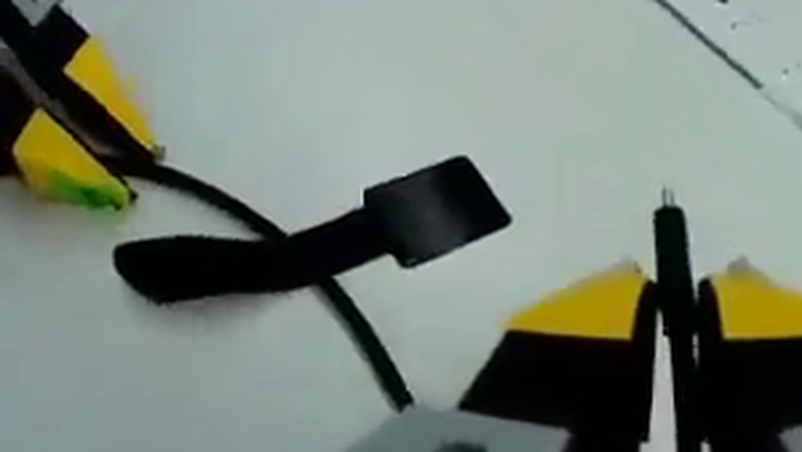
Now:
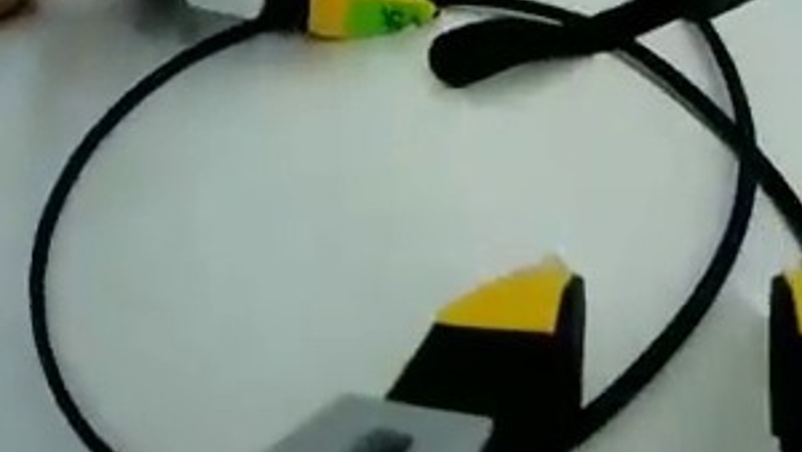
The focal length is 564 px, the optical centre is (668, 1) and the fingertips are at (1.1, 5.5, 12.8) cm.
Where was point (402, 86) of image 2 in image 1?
[100, 283]
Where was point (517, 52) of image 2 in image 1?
[199, 279]
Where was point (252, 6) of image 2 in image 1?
out of view
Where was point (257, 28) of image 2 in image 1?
out of view
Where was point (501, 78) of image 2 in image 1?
[184, 306]
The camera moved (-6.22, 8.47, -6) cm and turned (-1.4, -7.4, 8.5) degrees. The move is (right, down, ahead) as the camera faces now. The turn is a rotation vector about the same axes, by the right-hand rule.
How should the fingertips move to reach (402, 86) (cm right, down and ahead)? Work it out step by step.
Same point in image 1: (100, 283)
Lens distortion: too large to triangulate
Estimated depth: about 17.7 cm
Right of the camera: about -9.2 cm
Down from the camera: about 2.9 cm
Offset = (right, down, depth) - fingertips = (-9.2, 2.9, 17.7) - (1.1, 5.5, 12.8) = (-10.3, -2.6, 4.9) cm
Between the fingers? no
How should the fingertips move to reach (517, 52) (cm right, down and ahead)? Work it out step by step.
Same point in image 1: (199, 279)
Lens distortion: too large to triangulate
Estimated depth: about 18.9 cm
Right of the camera: about -5.2 cm
Down from the camera: about 1.8 cm
Offset = (right, down, depth) - fingertips = (-5.2, 1.8, 18.9) - (1.1, 5.5, 12.8) = (-6.3, -3.7, 6.1) cm
Between the fingers? no
